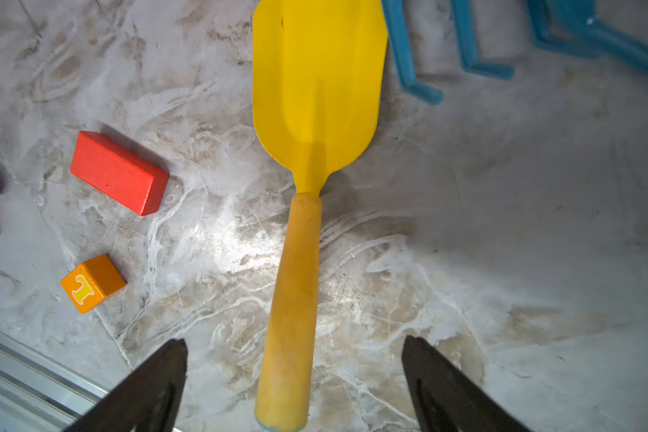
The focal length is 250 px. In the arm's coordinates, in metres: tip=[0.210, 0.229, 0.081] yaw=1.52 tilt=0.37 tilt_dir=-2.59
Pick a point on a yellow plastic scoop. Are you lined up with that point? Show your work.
Yellow plastic scoop: pixel (320, 38)
Spot straight below the gripper: (307, 320)
Offset right in the image: about -0.004 m
Offset up in the image: about 0.130 m
Image right, in the arm's axes = (cos(yaw), sin(yaw)) = (cos(1.52), sin(1.52)) = (0.051, 0.999)
Image up, in the arm's axes = (-sin(yaw), cos(yaw)) = (-0.999, 0.051)
Move = offset right * image right + offset up * image up = -0.004 * (0.051, 0.999) + 0.130 * (-0.999, 0.051) = (-0.130, 0.003) m
Target = tip + move = (0.210, 0.229) + (-0.130, 0.003) = (0.080, 0.232) m
Distance to move = sqrt((-0.130)^2 + 0.003^2) = 0.130 m
Lined up (within 0.02 m)? 0.130 >= 0.02, so no
